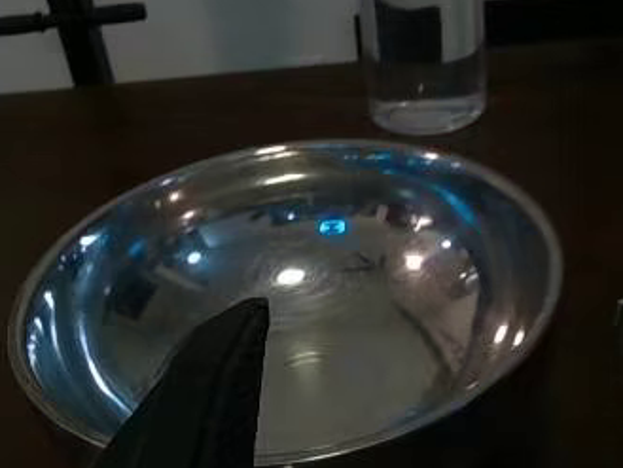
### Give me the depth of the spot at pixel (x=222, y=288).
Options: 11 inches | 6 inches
11 inches

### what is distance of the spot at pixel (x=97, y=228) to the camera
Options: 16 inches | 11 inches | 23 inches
11 inches

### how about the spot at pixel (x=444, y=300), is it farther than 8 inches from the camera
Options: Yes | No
Yes

